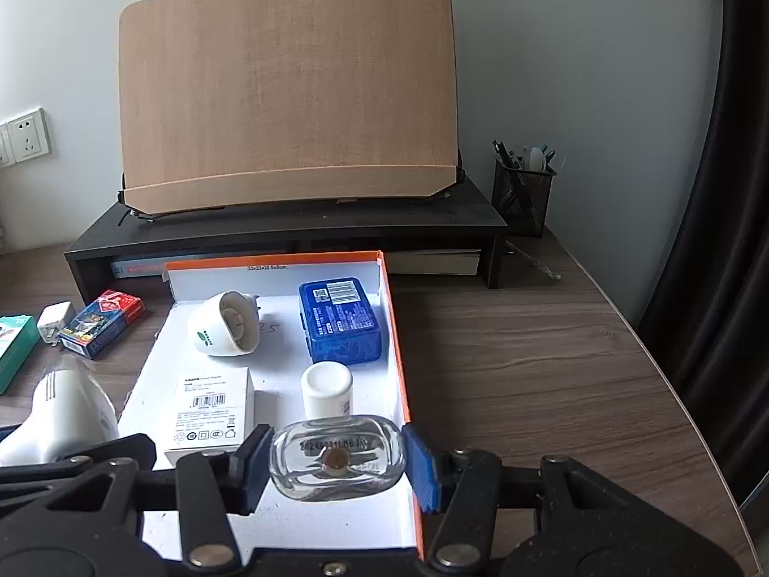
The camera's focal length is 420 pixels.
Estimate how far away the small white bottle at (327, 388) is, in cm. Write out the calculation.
True size: about 3.1 cm
Edges: (302, 392), (352, 386)
Apparent size = sqrt((352 - 302)^2 + (392 - 386)^2) = 50 px
Depth = focal length * true size / apparent size = 420 * 3.1 / 50 = 26.0 cm
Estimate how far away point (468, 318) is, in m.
0.402
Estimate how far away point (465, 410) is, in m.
0.313
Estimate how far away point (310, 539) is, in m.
0.234
